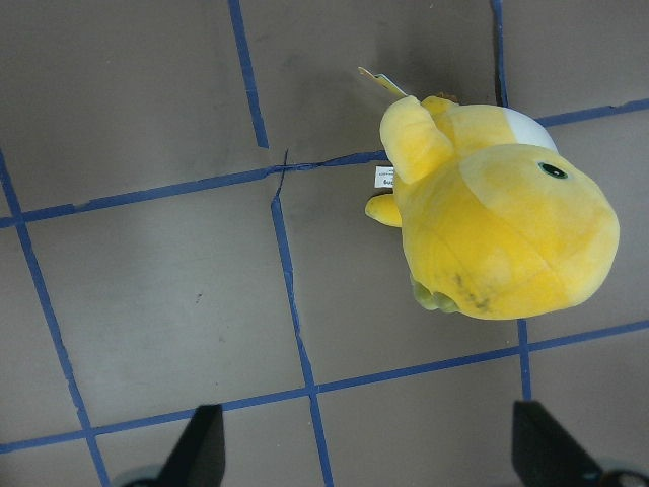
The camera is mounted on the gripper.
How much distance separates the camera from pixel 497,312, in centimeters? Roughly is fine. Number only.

28

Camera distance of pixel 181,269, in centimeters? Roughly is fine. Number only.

48

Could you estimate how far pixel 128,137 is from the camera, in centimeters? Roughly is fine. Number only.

44

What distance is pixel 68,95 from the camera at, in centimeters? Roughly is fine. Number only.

43

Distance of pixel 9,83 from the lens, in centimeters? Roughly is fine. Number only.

42

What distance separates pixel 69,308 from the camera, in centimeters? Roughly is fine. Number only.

48

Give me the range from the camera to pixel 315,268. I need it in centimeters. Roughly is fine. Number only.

48

